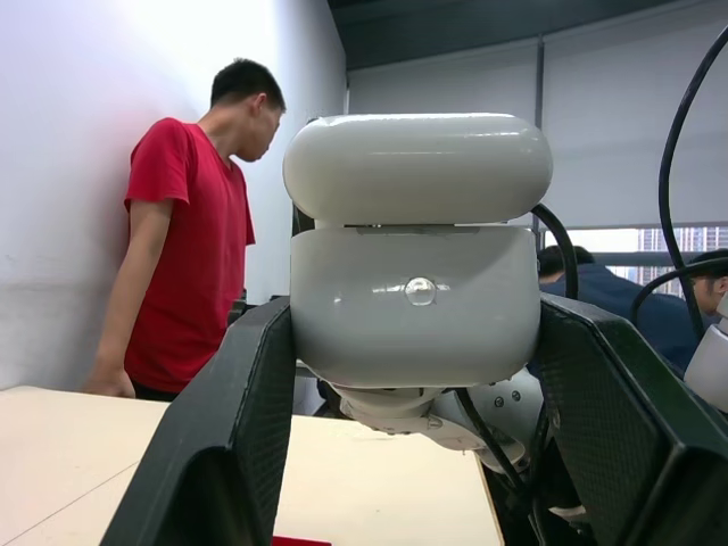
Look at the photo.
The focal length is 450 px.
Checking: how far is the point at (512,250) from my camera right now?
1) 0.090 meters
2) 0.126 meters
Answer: 1) 0.090 meters
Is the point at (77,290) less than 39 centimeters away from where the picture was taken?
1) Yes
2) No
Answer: 2) No
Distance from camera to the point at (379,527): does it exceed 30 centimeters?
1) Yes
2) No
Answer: 1) Yes
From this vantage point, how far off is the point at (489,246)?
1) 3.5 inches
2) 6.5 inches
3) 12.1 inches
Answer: 1) 3.5 inches
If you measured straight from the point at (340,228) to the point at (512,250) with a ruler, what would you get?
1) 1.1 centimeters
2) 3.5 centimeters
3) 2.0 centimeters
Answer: 2) 3.5 centimeters
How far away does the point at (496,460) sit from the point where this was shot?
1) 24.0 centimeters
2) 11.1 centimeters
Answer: 1) 24.0 centimeters
